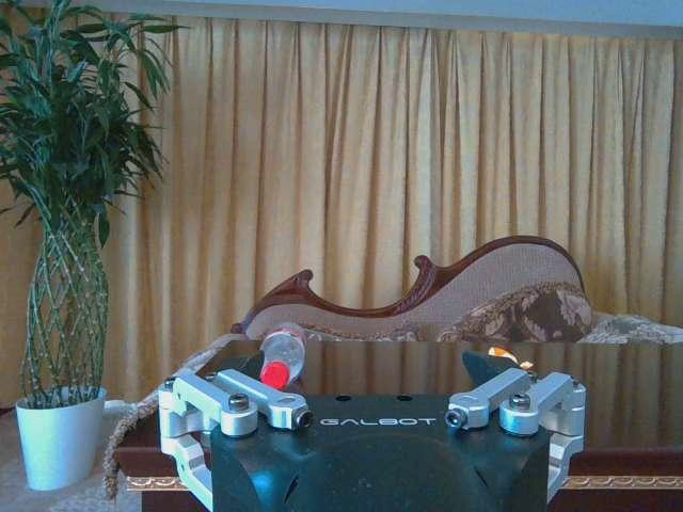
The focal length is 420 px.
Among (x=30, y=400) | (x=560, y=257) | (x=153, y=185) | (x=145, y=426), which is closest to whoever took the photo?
(x=145, y=426)

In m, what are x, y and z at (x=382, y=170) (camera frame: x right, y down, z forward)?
(0.237, -0.551, 2.545)

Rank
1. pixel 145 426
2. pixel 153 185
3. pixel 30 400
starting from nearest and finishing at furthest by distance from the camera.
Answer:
pixel 145 426
pixel 30 400
pixel 153 185

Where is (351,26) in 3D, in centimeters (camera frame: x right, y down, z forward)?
(4.9, -141.4, 251.5)

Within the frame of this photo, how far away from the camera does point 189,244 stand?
2.48 meters

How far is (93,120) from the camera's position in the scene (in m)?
1.75

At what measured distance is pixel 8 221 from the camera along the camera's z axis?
7.848ft

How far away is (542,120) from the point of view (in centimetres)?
262.4

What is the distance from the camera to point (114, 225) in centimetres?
242.4

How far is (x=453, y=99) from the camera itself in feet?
8.47

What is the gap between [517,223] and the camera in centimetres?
262.3

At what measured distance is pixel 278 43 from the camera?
2489 millimetres

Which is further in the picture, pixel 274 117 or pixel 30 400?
pixel 274 117

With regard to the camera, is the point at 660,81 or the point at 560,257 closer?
the point at 560,257

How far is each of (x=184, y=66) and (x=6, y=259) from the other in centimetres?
151.4

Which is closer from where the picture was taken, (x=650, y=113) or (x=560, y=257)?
(x=560, y=257)

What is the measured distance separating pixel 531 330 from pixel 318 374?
1421 mm

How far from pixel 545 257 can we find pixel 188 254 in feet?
6.38

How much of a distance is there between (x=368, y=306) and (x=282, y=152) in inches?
41.82

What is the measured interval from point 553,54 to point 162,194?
2543 millimetres

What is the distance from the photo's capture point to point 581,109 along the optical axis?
262.8cm

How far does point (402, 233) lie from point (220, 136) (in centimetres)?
122.3

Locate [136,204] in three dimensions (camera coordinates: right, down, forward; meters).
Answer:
(-1.207, -0.332, 2.437)
